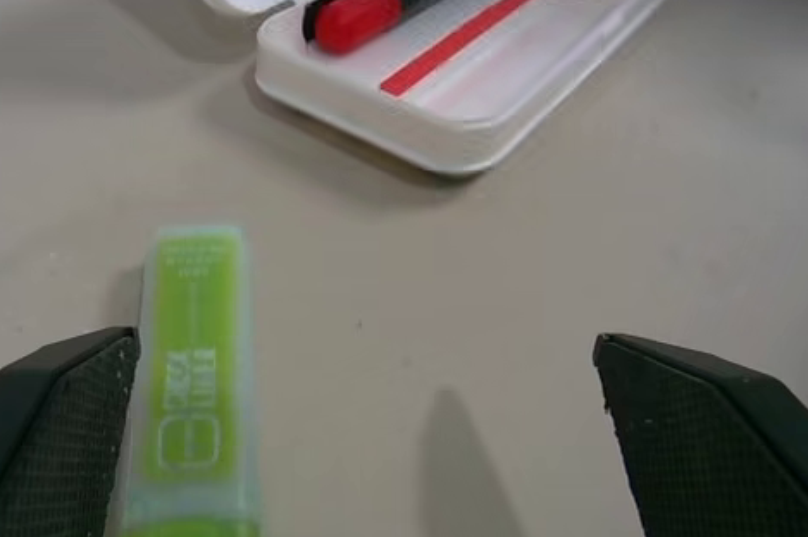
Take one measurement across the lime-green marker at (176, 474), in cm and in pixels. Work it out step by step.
Real span ≈ 2.1 cm
Opposite edges: (128, 474), (255, 474)
Apparent span = 255 − 128 = 127 px
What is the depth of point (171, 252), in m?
0.147
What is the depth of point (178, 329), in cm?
13.4
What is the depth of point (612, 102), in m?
0.219
